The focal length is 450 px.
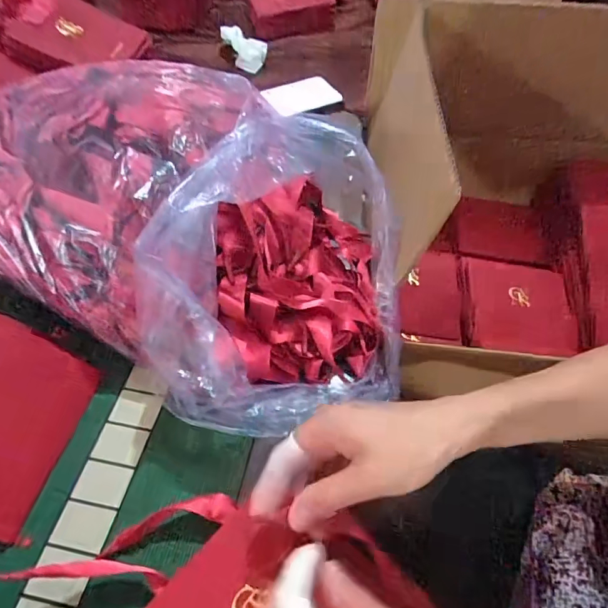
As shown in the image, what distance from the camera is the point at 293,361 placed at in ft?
1.275

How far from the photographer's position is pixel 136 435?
0.371 metres

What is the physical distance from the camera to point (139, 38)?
0.698 m

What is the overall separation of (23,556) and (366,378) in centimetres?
28.9

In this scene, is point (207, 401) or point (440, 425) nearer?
point (440, 425)

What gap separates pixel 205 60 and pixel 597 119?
601 millimetres

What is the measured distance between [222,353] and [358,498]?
0.444ft

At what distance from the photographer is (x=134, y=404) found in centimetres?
38.6

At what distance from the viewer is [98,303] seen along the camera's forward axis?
36.9 centimetres

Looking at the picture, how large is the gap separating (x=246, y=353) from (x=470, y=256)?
17.08 inches

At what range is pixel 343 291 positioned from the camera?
0.415 meters

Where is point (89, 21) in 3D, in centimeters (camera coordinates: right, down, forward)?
(-31.4, -41.2, 65.9)

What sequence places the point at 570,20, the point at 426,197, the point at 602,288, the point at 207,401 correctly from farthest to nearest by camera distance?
the point at 426,197
the point at 602,288
the point at 570,20
the point at 207,401

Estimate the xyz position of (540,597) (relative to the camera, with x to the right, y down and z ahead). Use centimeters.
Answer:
(20.4, 25.3, 38.8)

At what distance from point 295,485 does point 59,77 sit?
457mm

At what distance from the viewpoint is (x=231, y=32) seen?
2.458 feet

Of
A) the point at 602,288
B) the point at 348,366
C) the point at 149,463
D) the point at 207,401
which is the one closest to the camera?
the point at 207,401

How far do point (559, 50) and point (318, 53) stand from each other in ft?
1.413

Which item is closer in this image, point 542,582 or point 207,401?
point 207,401

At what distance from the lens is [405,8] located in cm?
53.4

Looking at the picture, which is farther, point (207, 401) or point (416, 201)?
point (416, 201)

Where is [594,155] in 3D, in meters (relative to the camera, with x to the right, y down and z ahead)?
(0.434, -0.222, 0.674)

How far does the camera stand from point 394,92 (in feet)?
1.825
